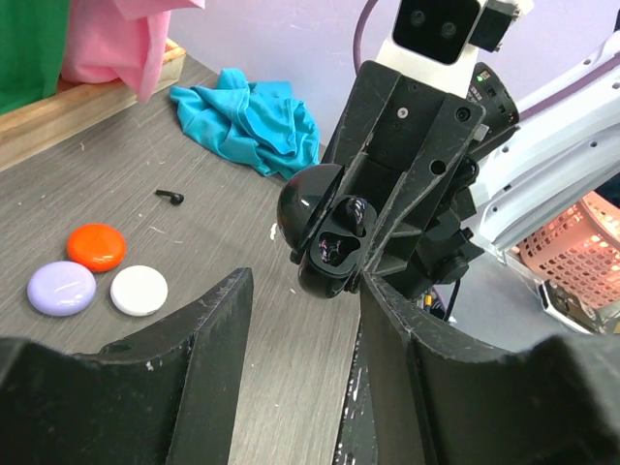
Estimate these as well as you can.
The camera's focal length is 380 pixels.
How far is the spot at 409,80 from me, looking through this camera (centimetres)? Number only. 21
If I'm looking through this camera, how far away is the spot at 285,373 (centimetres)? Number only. 39
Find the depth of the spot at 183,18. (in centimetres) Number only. 68
